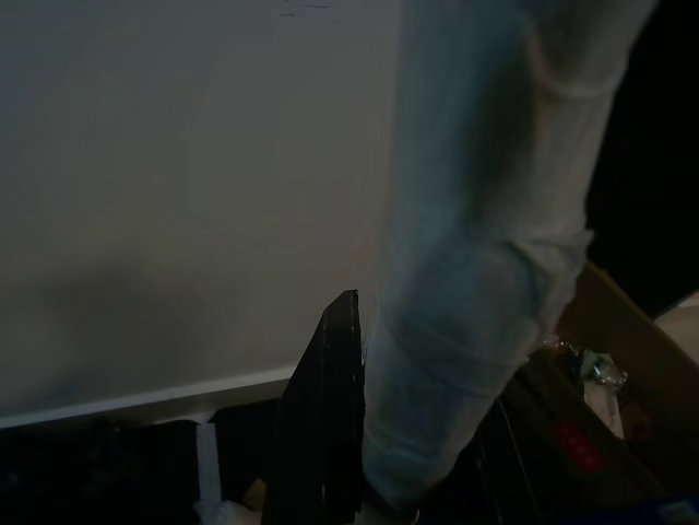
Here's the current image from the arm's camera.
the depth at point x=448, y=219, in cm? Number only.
6.8
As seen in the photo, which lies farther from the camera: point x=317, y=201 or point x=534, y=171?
point x=317, y=201
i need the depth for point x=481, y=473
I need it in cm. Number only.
6.4
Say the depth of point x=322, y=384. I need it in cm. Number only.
6.9
